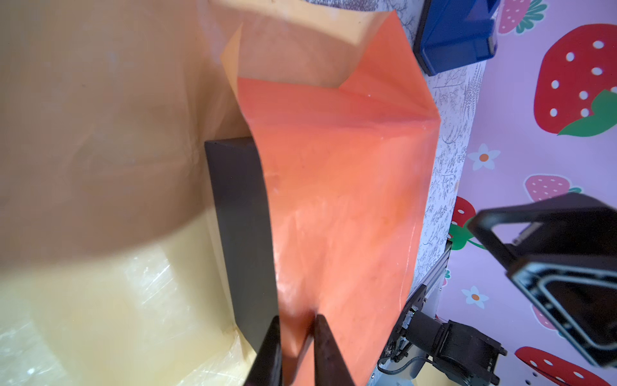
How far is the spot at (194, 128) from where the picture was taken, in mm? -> I'd say 113 millimeters.
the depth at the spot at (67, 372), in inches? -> 4.0 inches or so.
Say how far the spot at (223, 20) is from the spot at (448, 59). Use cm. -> Estimated: 25.6 centimeters.
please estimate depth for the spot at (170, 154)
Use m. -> The camera is 0.110 meters from the spot at (170, 154).
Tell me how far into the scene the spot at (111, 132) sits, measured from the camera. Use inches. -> 3.6 inches from the camera.
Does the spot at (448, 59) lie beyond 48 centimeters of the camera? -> Nope
